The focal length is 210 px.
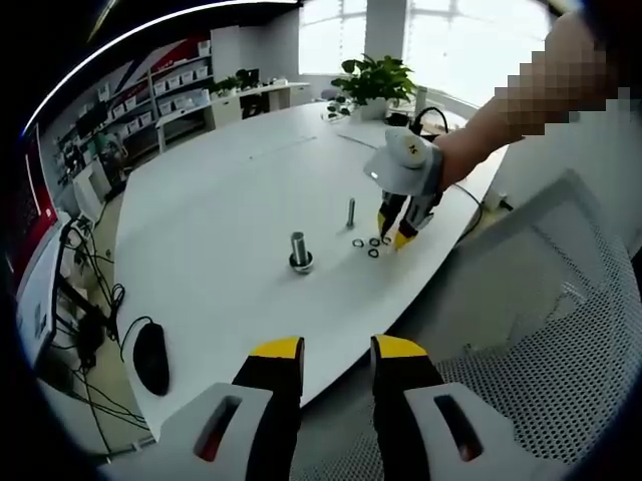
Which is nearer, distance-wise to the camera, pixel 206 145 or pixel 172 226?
pixel 172 226

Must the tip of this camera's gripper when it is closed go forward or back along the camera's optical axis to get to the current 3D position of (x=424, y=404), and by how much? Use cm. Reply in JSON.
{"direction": "back", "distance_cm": 7.4}

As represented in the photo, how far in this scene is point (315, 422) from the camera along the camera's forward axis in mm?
180

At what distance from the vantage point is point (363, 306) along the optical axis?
0.926 feet

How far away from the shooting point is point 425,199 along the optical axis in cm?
25.4

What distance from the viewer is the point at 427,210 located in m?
0.264

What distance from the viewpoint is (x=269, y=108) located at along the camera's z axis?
3.185 metres

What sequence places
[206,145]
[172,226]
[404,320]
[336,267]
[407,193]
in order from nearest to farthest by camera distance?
1. [407,193]
2. [404,320]
3. [336,267]
4. [172,226]
5. [206,145]

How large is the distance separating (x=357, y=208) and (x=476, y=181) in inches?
18.05

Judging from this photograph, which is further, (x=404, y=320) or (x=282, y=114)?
(x=282, y=114)

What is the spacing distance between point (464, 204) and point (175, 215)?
721mm

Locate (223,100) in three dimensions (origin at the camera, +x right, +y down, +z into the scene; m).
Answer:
(-1.534, -1.961, 2.130)

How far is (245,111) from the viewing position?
10.436ft

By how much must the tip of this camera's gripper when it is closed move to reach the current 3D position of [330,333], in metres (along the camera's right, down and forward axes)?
(-0.003, 0.065, 0.131)

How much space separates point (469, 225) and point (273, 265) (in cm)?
43.5

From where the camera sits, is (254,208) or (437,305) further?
(254,208)

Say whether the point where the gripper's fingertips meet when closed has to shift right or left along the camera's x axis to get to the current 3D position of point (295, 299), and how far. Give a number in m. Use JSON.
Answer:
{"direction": "left", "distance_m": 0.052}

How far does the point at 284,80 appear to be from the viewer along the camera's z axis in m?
2.864

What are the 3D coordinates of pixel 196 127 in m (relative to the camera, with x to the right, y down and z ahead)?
(-3.265, -2.721, 3.659)

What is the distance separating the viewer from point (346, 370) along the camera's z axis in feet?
0.738

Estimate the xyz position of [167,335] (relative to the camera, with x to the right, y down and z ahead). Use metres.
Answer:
(-0.256, 0.141, 0.225)

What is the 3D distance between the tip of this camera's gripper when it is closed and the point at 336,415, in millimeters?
164

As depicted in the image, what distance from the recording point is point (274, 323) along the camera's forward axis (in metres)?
0.261

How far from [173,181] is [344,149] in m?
0.576

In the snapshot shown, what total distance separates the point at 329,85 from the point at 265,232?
12.469ft

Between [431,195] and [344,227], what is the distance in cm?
17.7

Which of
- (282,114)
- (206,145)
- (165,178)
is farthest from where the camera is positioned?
(282,114)
